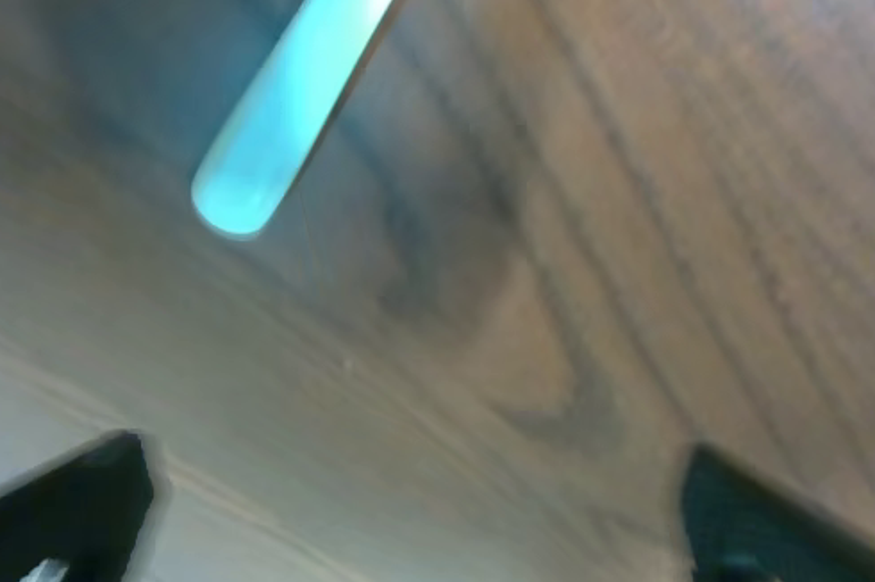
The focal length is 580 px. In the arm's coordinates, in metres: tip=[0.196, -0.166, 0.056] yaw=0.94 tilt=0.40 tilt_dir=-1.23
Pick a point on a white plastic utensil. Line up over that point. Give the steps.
White plastic utensil: pixel (272, 131)
Going straight down, the gripper lands at: (474, 221)
Error right in the image ≈ -0.050 m
Error up in the image ≈ 0.021 m
Image right, in the arm's axes = (cos(yaw), sin(yaw)) = (cos(0.94), sin(0.94)) = (0.590, 0.808)
Image up, in the arm's axes = (-sin(yaw), cos(yaw)) = (-0.808, 0.590)
Move = error right · image right + error up · image up = -0.050 · (0.590, 0.808) + 0.021 · (-0.808, 0.590) = (-0.046, -0.028) m
New position = tip + move = (0.196, -0.166) + (-0.046, -0.028) = (0.150, -0.194) m
Distance to move = √((-0.046)² + (-0.028)²) = 0.054 m
Lined up already (within 0.02 m)? 0.054 ≥ 0.02, so no
